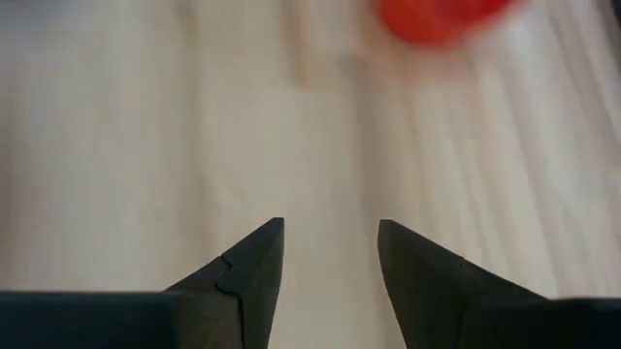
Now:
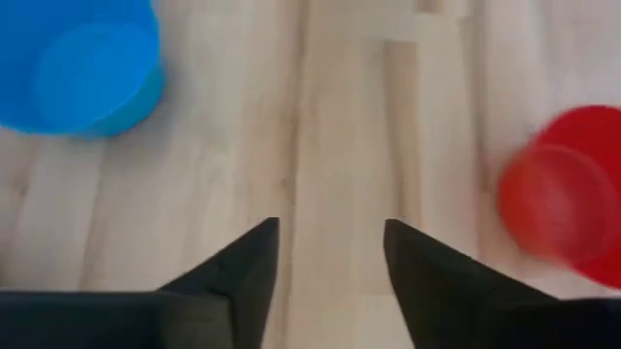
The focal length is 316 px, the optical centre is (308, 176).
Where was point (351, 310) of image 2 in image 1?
[242, 100]
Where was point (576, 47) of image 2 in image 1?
out of view
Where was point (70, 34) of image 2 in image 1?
out of view
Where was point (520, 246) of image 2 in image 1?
[384, 37]
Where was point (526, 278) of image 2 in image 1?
[392, 61]
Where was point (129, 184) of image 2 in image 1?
[17, 22]
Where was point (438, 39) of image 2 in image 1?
out of view
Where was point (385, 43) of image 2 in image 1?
out of view
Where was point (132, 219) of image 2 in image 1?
[26, 51]
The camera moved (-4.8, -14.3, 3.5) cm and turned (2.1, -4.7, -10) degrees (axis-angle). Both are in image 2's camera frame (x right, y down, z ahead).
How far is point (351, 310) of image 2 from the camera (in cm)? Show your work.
In image 1: (242, 100)
Lens distortion: small
Without the rotation = (242, 100) rotated by (-2.1, 4.7, 10) degrees = (282, 105)
Disparity in y = 105 - 310 = -205 px
Pixels from centre = 105 - 176 = -71 px
Depth = (focal length · move down - pixels from centre · move ahead) / disparity = (316 · (-14.3) - (-71) · 3.5) / (-205) = (-4518.8 - (-248.5)) / (-205) = -4270.3 / (-205) = 20.8 cm
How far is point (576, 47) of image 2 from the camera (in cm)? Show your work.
In image 1: out of view, so can't triangulate
Depth ≈ 26.2 cm
